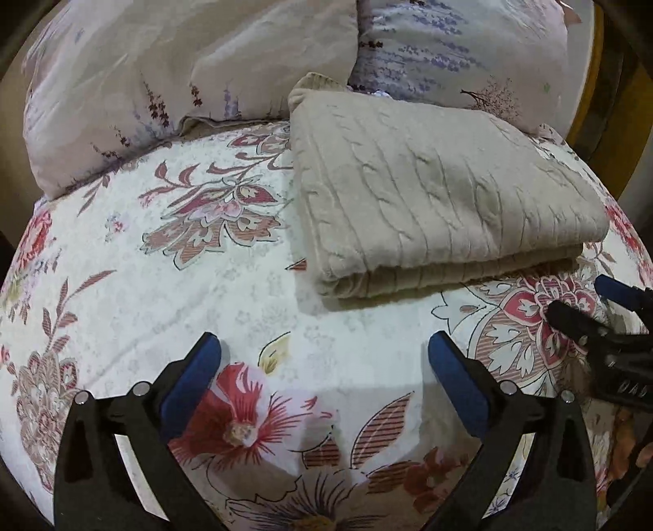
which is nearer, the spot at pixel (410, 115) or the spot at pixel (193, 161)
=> The spot at pixel (410, 115)
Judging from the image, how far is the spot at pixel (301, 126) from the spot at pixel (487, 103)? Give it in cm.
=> Approximately 32 cm
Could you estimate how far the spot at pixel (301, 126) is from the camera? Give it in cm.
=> Approximately 14 cm
